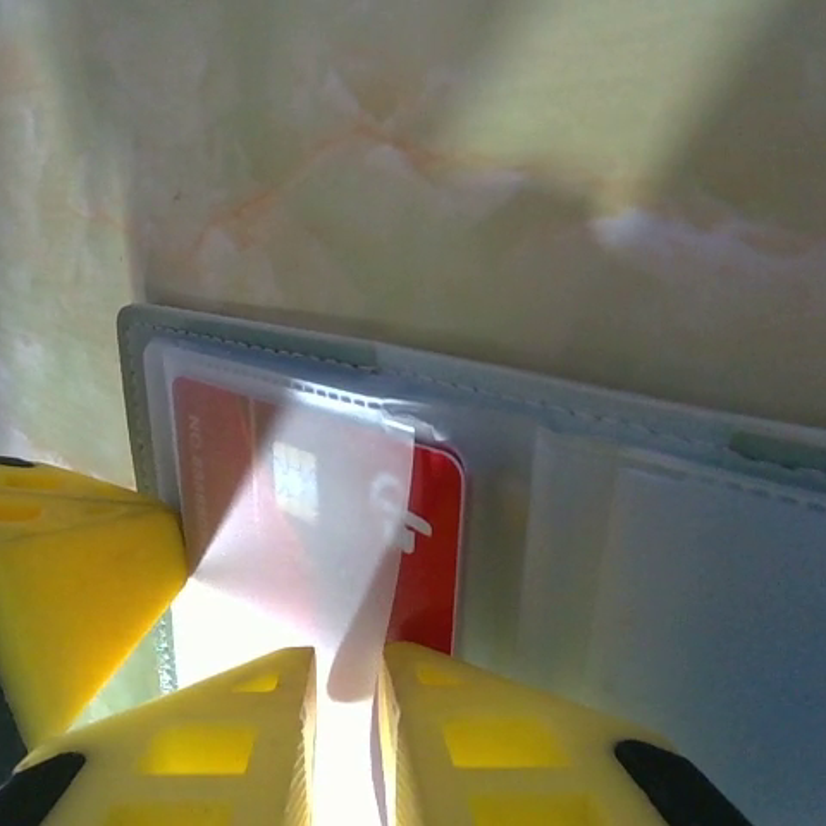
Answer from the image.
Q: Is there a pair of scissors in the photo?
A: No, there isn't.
Q: In this wrist-cam shot, should you move up or down to point straight at the red-orange credit card located at [432, 551]?
A: Up.
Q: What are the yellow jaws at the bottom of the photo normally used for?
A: They are used for gripping and picking up objects.
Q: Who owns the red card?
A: Can't tell from the photo.
